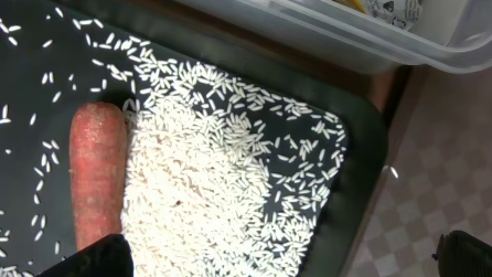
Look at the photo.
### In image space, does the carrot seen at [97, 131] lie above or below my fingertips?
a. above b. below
a

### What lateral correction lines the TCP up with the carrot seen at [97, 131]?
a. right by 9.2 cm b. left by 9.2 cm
b

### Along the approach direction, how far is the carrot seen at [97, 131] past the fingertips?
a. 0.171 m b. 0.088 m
b

